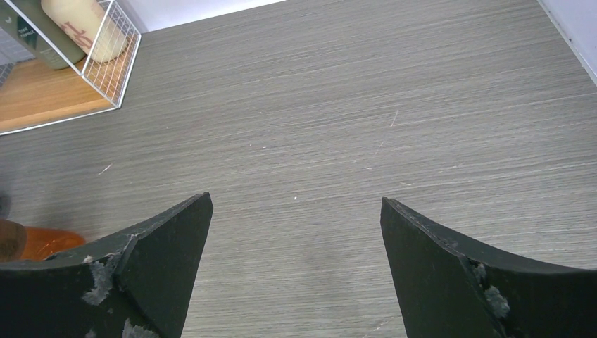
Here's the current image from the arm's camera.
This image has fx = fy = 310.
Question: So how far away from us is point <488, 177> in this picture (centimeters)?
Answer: ~33.8cm.

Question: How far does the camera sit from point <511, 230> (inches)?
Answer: ~12.1in.

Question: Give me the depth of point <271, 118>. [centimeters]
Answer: ~44.5cm.

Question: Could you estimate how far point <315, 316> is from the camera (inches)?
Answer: ~12.2in.

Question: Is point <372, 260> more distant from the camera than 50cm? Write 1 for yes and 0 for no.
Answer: 0

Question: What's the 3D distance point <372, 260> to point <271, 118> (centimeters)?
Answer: ~24.2cm.

